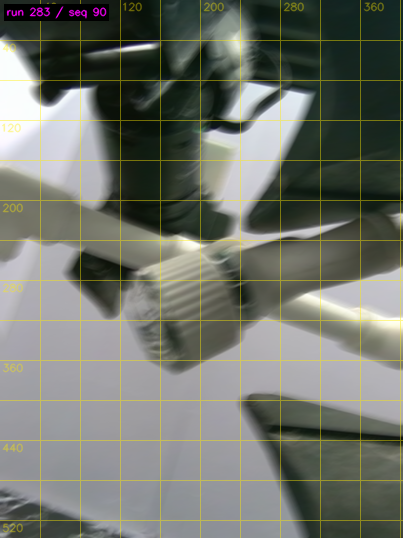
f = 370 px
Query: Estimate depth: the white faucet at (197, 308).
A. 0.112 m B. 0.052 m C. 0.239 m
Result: A
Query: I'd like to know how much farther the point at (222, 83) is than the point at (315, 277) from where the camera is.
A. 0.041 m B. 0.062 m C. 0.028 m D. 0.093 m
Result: D
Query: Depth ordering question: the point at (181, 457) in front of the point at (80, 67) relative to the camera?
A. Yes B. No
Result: B
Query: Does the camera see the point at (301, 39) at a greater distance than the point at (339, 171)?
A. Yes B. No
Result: A
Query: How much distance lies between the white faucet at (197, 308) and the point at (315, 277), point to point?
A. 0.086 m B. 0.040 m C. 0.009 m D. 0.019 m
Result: B
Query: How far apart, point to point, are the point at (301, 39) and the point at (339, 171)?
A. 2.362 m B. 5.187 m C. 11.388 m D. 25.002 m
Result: A
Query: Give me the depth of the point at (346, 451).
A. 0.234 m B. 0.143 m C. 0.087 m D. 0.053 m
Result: C
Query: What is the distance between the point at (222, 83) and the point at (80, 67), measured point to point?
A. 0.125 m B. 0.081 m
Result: B
